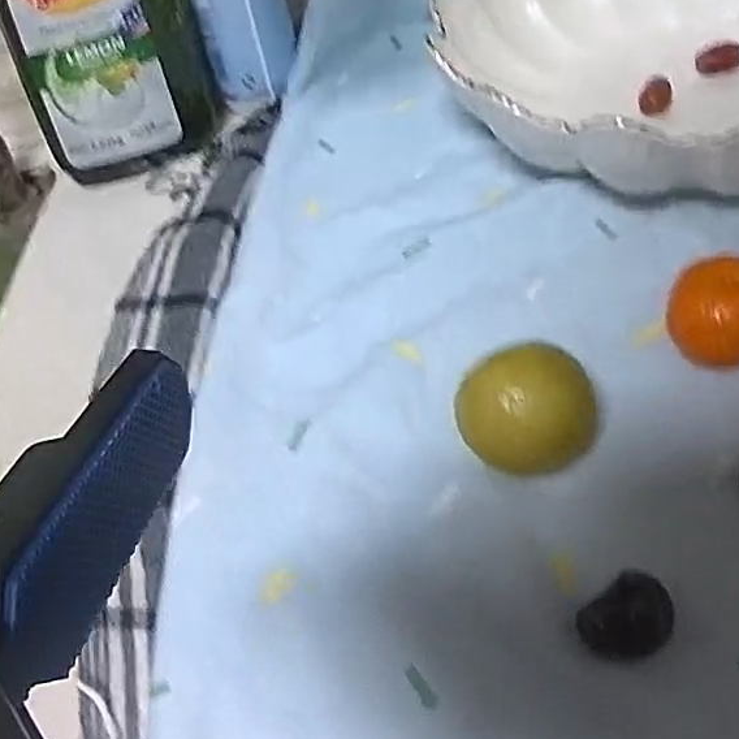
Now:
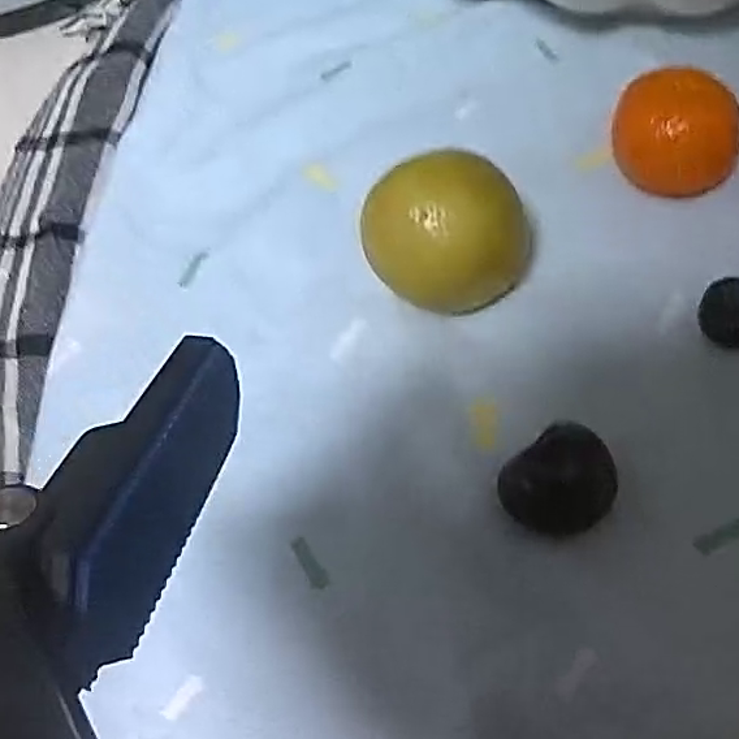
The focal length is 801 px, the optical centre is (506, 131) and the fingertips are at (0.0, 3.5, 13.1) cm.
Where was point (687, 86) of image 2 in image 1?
[733, 276]
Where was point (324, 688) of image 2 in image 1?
out of view
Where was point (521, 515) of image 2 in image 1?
[594, 644]
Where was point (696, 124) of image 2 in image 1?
out of view
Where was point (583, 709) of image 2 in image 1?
out of view
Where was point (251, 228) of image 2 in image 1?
[349, 397]
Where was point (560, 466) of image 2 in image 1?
[628, 605]
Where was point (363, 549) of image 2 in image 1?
[464, 674]
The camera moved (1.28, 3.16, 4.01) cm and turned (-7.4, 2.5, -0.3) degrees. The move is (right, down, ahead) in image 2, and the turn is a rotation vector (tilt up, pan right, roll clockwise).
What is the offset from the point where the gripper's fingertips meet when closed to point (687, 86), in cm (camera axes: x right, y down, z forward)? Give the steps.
In image 1: (733, 276)
Lens distortion: too large to triangulate
Estimated depth ≈ 26.2 cm
Right of the camera = (x - centre x) × depth / focal length = (687 - 506) × 26.2 / 801 = 5.9 cm
Down from the camera = (y - centre y) × depth / focal length = (86 - 131) × 26.2 / 801 = -1.5 cm
Offset = (right, down, depth) - fingertips = (5.9, -1.5, 26.2) - (0.0, 3.5, 13.1) = (5.9, -5.0, 13.1) cm
Between the fingers? no
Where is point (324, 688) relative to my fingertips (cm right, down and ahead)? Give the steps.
In image 1: out of view, so can't triangulate
Estimated depth ≈ 14.7 cm
Right of the camera ≈ -4.1 cm
Down from the camera ≈ 12.7 cm
Offset = (right, down, depth) - fingertips = (-4.1, 12.7, 14.7) - (0.0, 3.5, 13.1) = (-4.1, 9.2, 1.6) cm
Between the fingers? no
